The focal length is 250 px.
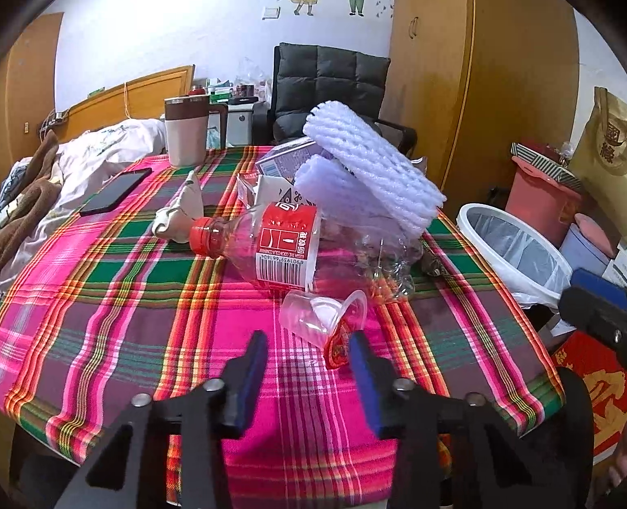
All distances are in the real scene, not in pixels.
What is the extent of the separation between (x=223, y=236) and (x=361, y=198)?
9.5 centimetres

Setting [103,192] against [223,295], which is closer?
[223,295]

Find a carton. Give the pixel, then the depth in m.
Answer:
(280, 158), 0.203 m

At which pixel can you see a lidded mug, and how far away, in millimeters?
(187, 129), 354 millimeters

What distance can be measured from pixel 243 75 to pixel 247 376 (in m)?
1.338

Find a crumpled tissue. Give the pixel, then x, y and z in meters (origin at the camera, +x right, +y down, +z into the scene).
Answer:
(179, 215), at (-0.114, -0.035, 0.190)

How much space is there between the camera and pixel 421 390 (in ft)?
0.224

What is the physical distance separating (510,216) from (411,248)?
1.258ft

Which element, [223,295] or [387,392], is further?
[223,295]

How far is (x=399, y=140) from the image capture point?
78.7 centimetres

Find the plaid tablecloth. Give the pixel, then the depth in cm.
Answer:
[110,312], 13.9 cm

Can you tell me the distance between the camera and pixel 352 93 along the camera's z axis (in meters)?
0.794

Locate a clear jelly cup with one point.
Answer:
(322, 320)

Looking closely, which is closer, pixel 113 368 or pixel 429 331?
pixel 113 368

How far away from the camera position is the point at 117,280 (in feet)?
0.540

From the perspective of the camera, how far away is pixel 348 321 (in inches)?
4.82

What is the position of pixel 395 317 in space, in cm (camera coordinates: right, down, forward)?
(5.8, 4.4, 16.7)

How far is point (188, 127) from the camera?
1.154 ft

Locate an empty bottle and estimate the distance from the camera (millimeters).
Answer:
(272, 247), 142 millimeters

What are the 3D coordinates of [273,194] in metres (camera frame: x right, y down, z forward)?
(-0.029, -0.044, 0.177)

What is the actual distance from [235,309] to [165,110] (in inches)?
15.65

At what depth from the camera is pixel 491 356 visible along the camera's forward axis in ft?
0.455

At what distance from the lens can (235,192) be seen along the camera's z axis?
1.026ft
